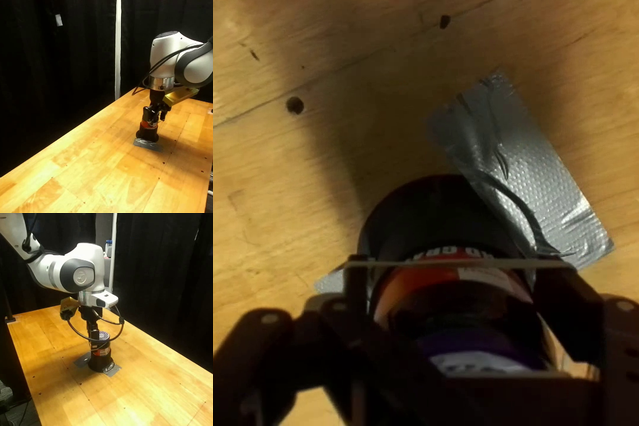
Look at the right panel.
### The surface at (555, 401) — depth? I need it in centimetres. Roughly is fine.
around 9 centimetres

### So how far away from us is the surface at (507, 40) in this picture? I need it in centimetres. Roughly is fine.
around 23 centimetres

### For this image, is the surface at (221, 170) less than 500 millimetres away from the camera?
yes

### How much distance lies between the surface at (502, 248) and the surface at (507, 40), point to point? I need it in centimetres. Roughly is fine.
around 11 centimetres

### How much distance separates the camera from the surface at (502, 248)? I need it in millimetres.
around 199 millimetres

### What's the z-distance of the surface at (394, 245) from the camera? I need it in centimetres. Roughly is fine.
around 21 centimetres

